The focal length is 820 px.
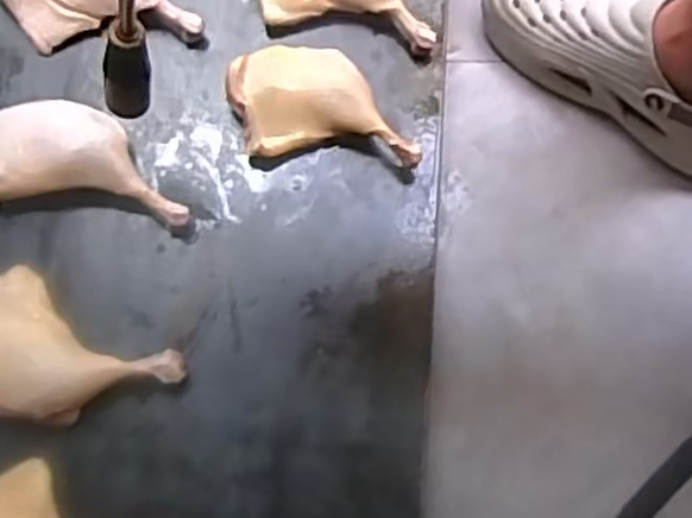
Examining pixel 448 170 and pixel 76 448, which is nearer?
pixel 76 448

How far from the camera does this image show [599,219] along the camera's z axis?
0.702m

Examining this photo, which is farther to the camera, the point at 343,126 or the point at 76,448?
the point at 343,126

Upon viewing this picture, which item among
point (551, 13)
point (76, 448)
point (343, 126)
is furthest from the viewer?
point (551, 13)

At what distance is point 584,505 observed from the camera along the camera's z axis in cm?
62.8

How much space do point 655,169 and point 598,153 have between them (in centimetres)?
5.0

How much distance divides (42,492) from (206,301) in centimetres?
17.2

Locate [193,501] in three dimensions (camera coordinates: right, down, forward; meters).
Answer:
(-0.106, 0.169, 0.566)

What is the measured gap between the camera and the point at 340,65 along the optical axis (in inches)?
25.12

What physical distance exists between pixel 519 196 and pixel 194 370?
31.1 centimetres

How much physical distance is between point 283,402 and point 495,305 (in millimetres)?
201

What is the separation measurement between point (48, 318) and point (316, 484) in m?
0.224

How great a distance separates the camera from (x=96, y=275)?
606mm

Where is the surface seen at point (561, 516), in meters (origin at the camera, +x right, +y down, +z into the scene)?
(0.165, 0.197, 0.622)

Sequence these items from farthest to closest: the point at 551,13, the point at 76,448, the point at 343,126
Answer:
the point at 551,13 > the point at 343,126 > the point at 76,448

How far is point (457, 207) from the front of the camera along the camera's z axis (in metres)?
0.695

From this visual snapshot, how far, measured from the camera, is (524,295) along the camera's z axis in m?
0.679

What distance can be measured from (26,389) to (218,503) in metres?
0.153

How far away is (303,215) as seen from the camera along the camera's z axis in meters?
0.631

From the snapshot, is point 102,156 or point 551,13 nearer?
point 102,156

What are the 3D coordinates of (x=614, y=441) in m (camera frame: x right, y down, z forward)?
(0.208, 0.142, 0.631)

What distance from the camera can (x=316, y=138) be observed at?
62.7cm

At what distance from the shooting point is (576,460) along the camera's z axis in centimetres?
64.0
